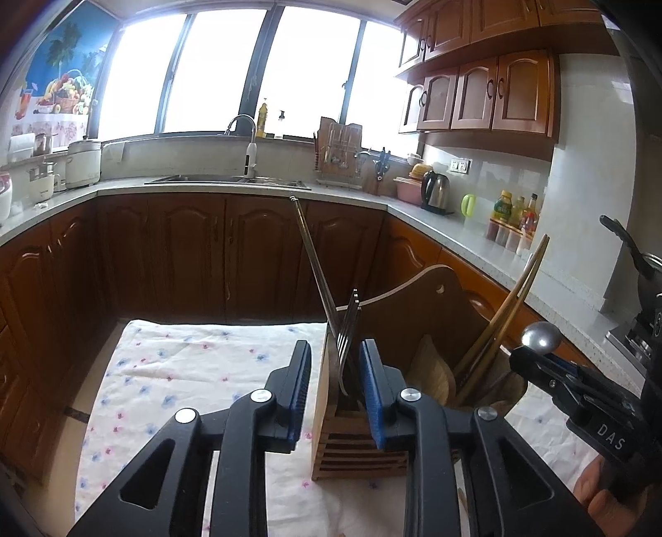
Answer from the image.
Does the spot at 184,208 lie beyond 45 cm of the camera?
Yes
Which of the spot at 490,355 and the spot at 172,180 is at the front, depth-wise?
spot at 490,355
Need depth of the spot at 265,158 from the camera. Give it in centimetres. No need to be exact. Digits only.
137
